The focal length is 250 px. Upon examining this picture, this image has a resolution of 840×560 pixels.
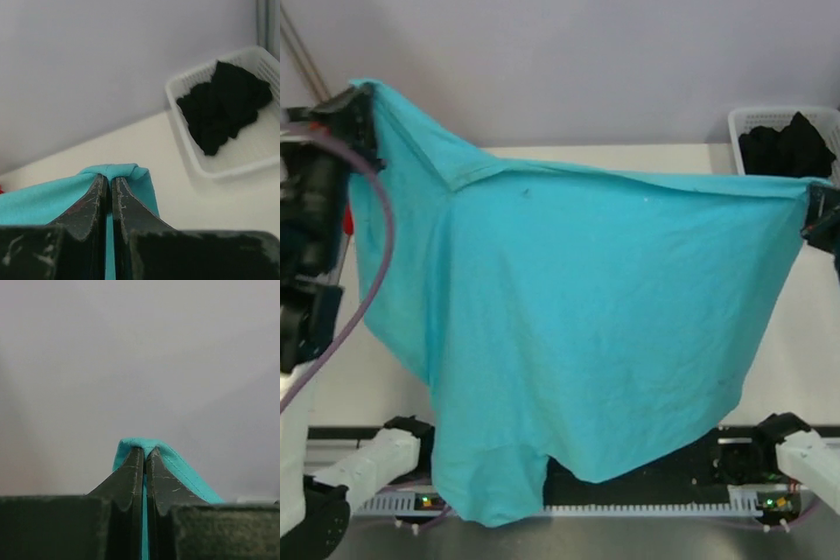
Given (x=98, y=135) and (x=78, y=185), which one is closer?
(x=78, y=185)

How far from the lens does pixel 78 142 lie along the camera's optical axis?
86.4 centimetres

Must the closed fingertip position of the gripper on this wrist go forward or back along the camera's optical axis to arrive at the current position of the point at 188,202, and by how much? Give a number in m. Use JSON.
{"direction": "forward", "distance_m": 0.449}

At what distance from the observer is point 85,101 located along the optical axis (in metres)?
0.75

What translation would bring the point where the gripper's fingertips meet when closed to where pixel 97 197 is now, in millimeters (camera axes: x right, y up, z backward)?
(1, -2, 49)

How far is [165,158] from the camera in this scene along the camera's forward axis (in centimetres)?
69.5

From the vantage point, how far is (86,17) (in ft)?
1.90

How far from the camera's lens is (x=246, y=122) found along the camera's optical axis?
25.36 inches

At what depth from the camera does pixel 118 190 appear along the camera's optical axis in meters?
0.11

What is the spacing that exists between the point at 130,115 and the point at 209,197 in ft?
1.20

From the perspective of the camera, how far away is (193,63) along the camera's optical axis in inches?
28.31

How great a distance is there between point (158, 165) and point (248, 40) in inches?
16.22

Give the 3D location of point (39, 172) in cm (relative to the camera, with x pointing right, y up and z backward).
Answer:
(-34.7, -11.2, -83.9)

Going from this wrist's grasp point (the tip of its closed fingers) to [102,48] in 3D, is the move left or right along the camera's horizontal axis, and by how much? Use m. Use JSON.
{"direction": "left", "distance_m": 0.080}

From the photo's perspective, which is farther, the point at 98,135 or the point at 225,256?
the point at 98,135

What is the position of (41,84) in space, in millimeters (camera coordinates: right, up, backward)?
(-277, 154, -685)

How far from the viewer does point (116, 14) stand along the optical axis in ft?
1.92

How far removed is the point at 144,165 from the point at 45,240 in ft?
2.22

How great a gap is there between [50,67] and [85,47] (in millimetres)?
112

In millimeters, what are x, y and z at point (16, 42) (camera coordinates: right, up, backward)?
(-303, 237, -589)

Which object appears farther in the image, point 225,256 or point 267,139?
point 267,139

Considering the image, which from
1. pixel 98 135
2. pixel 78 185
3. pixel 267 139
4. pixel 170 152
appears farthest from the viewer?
pixel 98 135

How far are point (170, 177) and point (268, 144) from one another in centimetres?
24.2

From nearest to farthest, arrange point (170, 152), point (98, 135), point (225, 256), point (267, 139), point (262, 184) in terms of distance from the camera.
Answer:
point (225, 256)
point (262, 184)
point (267, 139)
point (170, 152)
point (98, 135)

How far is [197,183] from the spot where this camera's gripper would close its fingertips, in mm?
503

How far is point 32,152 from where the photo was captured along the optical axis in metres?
0.87

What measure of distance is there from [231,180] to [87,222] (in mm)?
571
